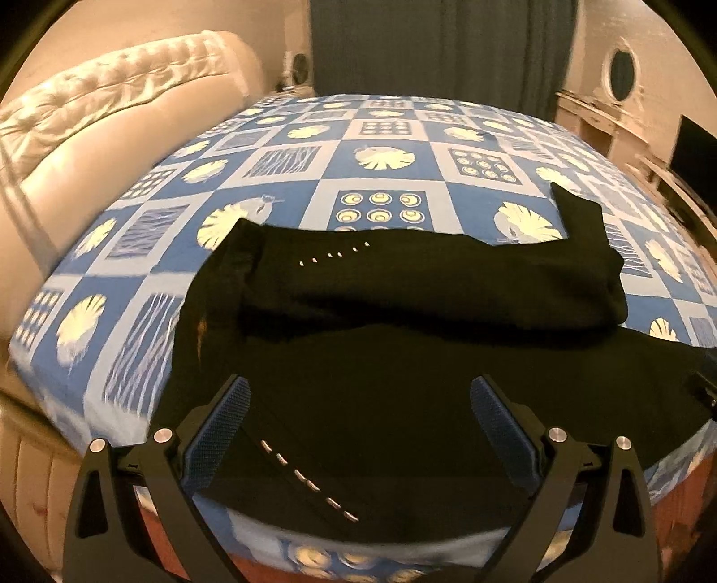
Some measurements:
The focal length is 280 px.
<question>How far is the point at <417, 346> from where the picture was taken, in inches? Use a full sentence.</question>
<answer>The range from the camera to the point at <417, 346> is 8.7 in.</answer>
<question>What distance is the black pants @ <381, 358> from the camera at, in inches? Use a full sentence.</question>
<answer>The depth of the black pants @ <381, 358> is 8.4 in.</answer>
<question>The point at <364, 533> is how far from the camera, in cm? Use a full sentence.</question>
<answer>The range from the camera to the point at <364, 533> is 13.1 cm.</answer>
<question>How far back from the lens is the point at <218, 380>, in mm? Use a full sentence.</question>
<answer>The point at <218, 380> is at a depth of 203 mm.</answer>
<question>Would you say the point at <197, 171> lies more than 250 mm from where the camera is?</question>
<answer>Yes.</answer>
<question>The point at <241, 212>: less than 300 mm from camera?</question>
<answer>No.</answer>
